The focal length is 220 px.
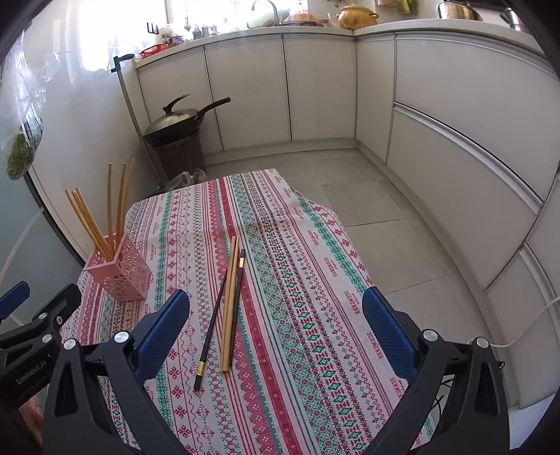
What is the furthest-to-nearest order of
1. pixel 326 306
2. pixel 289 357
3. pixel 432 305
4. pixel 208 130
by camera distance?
pixel 208 130 > pixel 432 305 > pixel 326 306 > pixel 289 357

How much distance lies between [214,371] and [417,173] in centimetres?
88.4

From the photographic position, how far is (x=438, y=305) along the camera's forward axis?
486 mm

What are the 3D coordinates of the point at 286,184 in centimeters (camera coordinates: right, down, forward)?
(2.3, -11.1, 50.5)

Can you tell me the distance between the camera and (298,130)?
3.775 ft

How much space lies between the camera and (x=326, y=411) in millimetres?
176

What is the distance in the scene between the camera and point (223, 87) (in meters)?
0.927

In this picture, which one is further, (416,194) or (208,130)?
(208,130)

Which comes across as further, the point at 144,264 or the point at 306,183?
the point at 306,183

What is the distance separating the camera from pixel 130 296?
298 mm

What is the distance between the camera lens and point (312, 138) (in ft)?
3.923

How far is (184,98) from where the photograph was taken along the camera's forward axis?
93.2 centimetres

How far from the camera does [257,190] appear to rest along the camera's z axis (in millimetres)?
502

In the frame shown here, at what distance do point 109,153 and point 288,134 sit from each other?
0.953 metres

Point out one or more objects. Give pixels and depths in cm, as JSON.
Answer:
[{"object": "pink holder", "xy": [121, 277], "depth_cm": 26.5}, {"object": "table", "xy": [314, 280], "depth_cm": 31.7}]

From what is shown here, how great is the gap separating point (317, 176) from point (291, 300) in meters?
0.857

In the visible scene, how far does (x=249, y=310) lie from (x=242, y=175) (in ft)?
1.247

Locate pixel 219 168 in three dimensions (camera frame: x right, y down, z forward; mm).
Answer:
(-334, -376, 1214)
